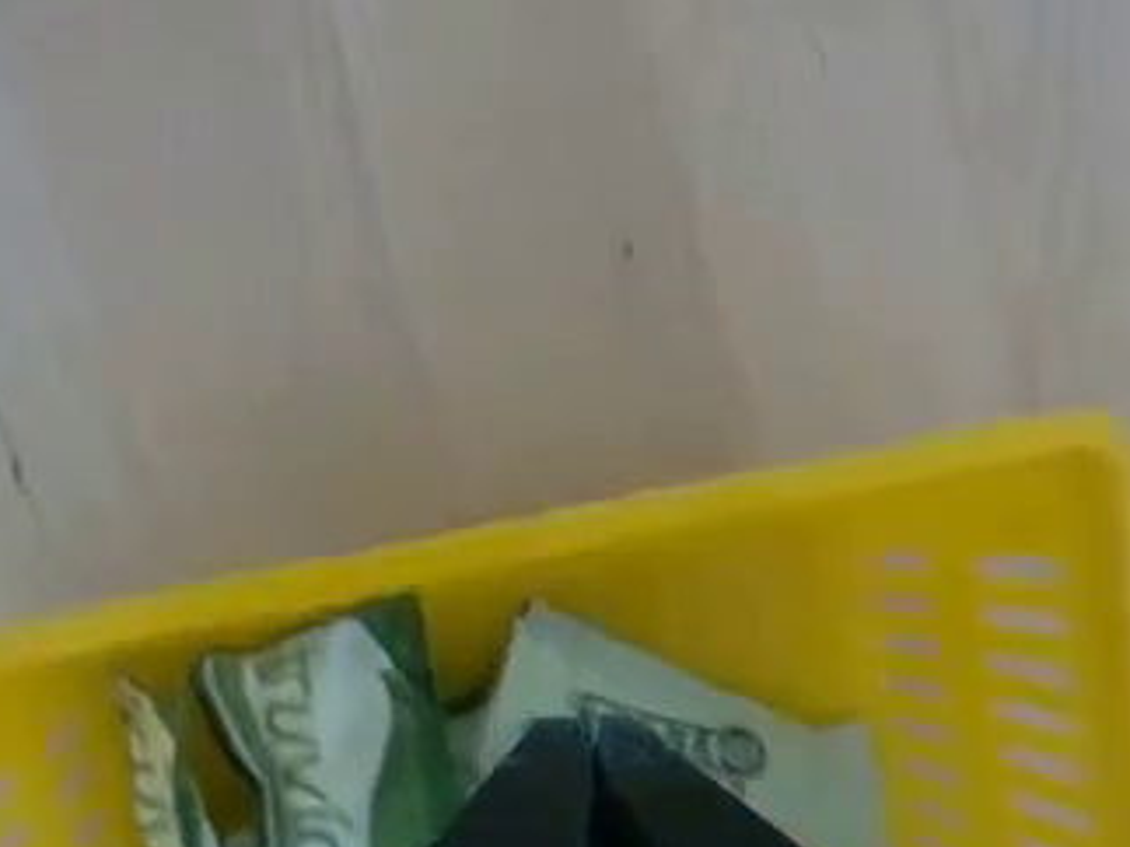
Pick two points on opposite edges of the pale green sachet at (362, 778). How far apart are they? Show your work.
Physical span: about 2.8 cm
Endpoints: (261, 803), (451, 756)
Apparent span = sqrt((451 - 261)^2 + (803 - 756)^2) = 196 px
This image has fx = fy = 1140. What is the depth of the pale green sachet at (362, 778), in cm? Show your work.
Distance from the camera = focal length * physical span / apparent span = 1140 * 2.8 / 196 = 16.3 cm
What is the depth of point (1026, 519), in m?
0.147
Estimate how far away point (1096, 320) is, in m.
0.191
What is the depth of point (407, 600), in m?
0.176
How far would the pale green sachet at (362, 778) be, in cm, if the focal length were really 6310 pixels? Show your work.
Distance from the camera = focal length * physical span / apparent span = 6310 * 2.8 / 196 = 90.1 cm
